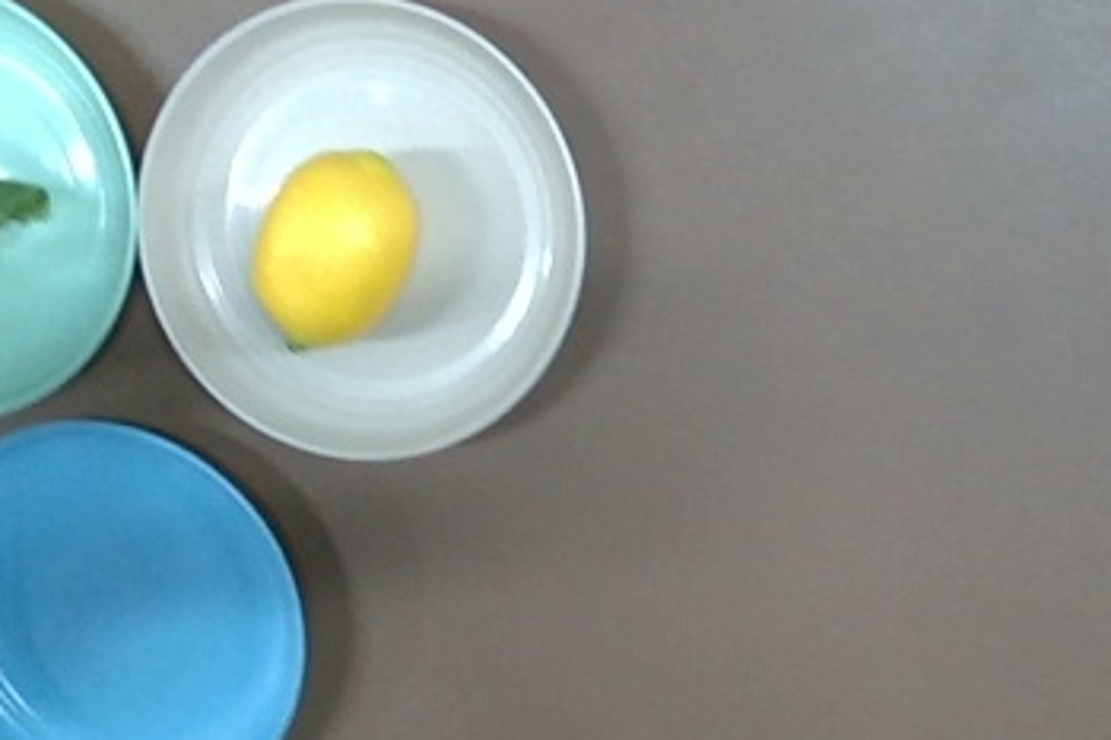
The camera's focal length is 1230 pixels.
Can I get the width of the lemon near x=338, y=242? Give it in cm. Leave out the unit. 6.3
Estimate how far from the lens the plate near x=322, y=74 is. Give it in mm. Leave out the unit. 532
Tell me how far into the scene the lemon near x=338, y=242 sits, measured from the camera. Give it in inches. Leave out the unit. 19.1
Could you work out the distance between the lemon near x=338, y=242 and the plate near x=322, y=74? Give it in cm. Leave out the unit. 9.2
